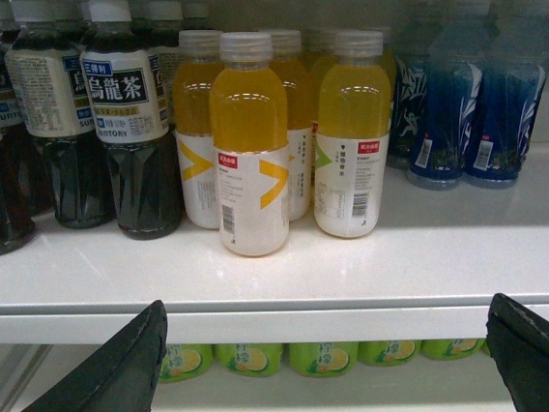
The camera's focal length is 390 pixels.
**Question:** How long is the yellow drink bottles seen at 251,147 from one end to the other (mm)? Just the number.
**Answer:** 183

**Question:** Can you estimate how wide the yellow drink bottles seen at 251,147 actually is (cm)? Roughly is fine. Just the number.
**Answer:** 6

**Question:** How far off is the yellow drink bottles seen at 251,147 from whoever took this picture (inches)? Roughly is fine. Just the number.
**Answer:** 12

